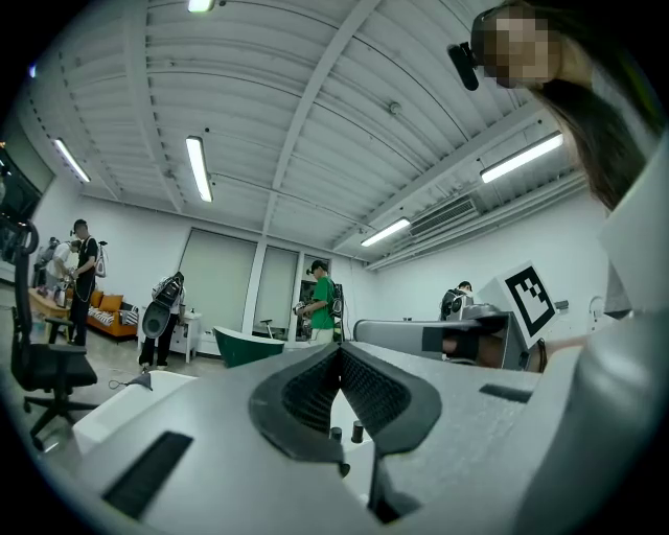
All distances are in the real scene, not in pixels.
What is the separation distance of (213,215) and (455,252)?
519.1 centimetres

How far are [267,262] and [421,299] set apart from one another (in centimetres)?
368.9

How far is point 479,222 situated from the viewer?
2045mm

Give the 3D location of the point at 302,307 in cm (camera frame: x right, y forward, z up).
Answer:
(-38.3, 176.7, -48.1)

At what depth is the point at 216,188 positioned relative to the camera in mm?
2208

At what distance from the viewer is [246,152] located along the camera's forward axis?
5.363ft

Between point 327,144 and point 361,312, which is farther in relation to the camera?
point 361,312

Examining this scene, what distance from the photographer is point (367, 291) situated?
4532mm

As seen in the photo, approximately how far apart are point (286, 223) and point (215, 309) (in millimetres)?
2383

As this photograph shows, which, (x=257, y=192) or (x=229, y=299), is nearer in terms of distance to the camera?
(x=257, y=192)

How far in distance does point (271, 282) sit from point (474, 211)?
4.217 meters

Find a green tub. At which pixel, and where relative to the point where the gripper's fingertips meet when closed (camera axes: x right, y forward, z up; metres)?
[246, 346], offset (-1.430, 2.041, -1.223)

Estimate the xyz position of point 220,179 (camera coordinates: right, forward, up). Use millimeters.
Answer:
(-1864, 2014, 1406)

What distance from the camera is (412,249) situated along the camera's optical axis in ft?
10.716

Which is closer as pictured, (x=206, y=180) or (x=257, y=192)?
(x=206, y=180)

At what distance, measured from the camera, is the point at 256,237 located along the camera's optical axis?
342.9cm

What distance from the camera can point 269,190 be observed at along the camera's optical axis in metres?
2.065

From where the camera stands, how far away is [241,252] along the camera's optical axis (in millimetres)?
3274
